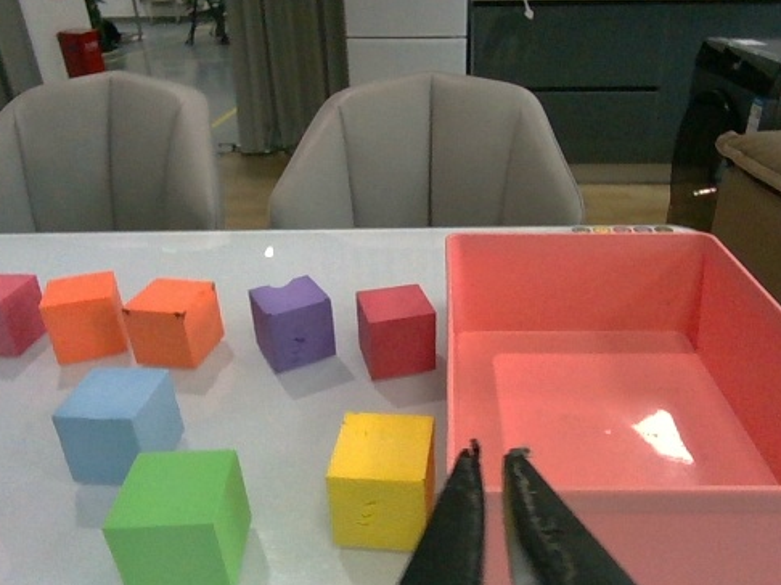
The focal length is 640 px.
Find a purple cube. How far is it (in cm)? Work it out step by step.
Location: (293, 320)
Opposite edges: (285, 287), (305, 363)
Apparent size = sqrt((305 - 285)^2 + (363 - 287)^2) = 79 px
Real size: about 7.2 cm
Distance = focal length * real size / apparent size = 640 * 7.2 / 79 = 58.3 cm
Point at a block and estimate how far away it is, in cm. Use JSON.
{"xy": [175, 529], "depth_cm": 34.9}
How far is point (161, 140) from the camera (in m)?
1.072
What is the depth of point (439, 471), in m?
0.460
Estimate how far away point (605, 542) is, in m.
0.076
